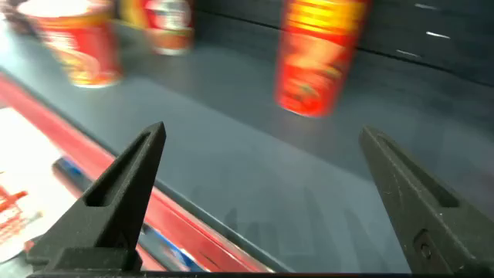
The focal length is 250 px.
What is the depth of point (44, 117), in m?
0.361
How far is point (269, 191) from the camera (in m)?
0.263
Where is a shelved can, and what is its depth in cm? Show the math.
Location: (168, 12)
Edges: (147, 27), (193, 27)
Size in the image = 193 - 147 = 46 px
Physical size ~ 8.0 cm
Distance from the camera = focal length * physical size / size in the image = 250 * 8.0 / 46 = 43.5 cm
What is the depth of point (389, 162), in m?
0.097
